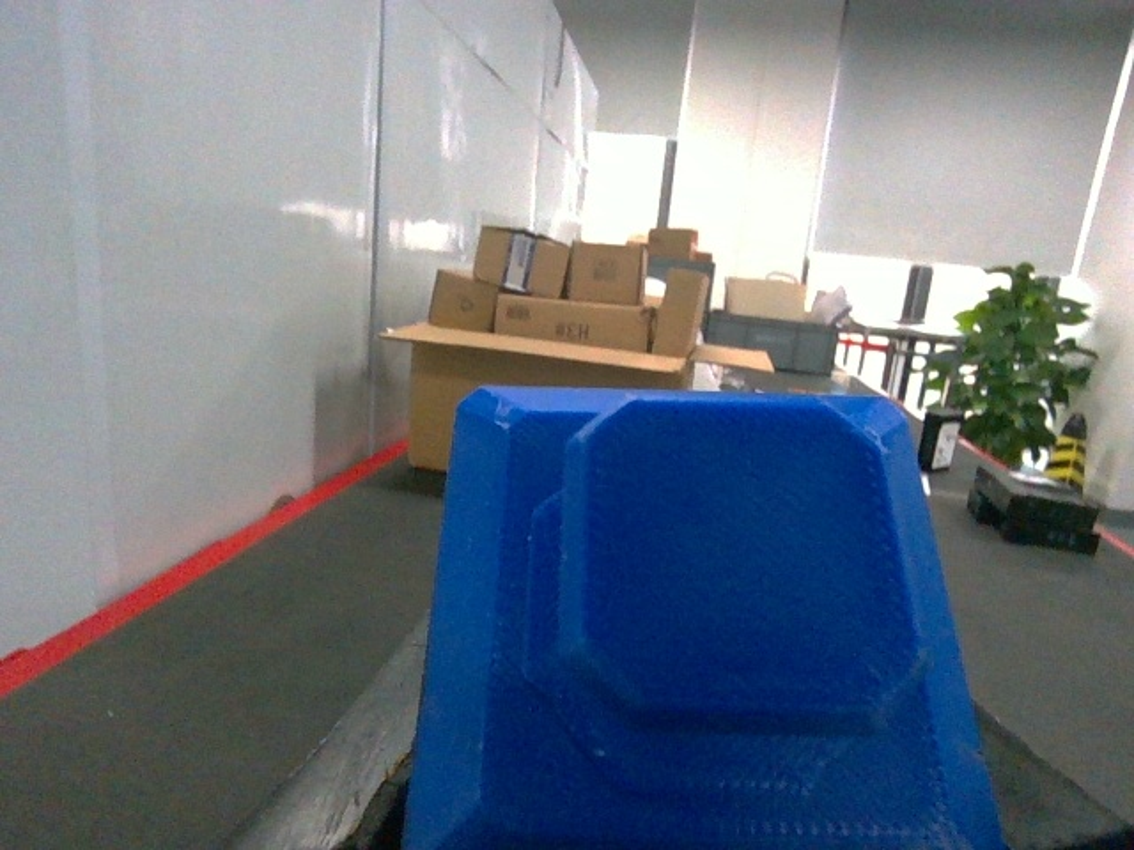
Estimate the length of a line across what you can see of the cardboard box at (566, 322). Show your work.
Actual size ≈ 26.0 cm
Edges: (497, 316), (649, 330)
Size in pixels = √((649 − 497)² + (330 − 316)²) = 153 px
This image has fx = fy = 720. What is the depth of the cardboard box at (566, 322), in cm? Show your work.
Distance from the camera = focal length × actual size / size in pixels = 720 × 26.0 / 153 = 122.4 cm
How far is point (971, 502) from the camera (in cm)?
136.7
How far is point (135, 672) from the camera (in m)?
0.634
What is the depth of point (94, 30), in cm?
65.6
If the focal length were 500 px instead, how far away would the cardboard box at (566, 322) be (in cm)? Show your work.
Distance from the camera = focal length × actual size / size in pixels = 500 × 26.0 / 153 = 85.0 cm
